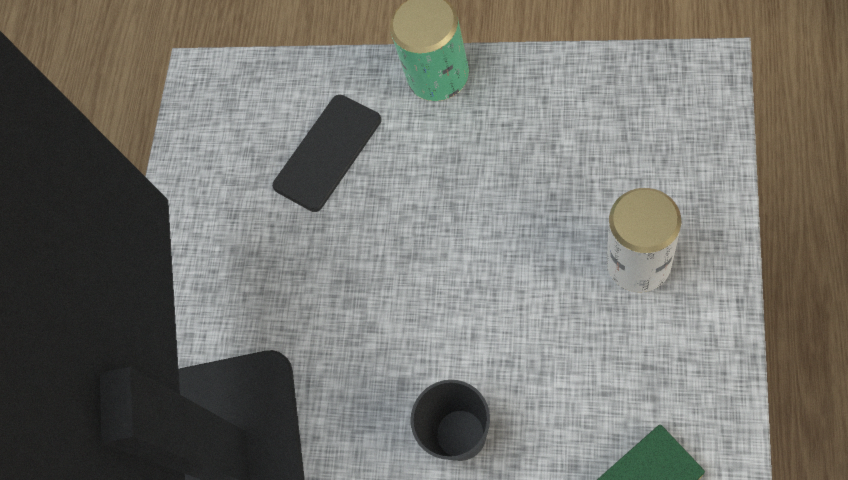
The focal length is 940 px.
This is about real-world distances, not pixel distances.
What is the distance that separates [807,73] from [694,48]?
2.961 ft

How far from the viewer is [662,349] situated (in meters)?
0.953

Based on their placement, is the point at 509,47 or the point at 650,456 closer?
the point at 650,456

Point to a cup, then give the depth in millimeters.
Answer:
(450, 420), 956 millimeters

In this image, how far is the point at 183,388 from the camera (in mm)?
1009

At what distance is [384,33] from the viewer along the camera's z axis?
2.046 meters

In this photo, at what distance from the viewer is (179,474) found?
0.852 m

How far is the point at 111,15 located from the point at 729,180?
1.642m

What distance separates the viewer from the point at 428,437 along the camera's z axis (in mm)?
919

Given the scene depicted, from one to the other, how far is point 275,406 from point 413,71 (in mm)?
393

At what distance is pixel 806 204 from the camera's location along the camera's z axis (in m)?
1.753

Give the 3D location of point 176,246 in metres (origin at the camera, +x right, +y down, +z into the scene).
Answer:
(-0.284, 0.007, 1.085)

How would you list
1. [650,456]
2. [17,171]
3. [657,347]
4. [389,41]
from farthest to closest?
[389,41], [657,347], [650,456], [17,171]

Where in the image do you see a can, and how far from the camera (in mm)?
(642, 239), 871 mm

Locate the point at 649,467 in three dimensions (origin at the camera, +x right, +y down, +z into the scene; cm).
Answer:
(21.2, 21.4, 88.9)

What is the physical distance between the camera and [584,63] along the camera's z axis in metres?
1.089

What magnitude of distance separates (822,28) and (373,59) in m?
1.152

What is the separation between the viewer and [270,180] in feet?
3.603

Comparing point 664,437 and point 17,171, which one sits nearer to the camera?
point 17,171
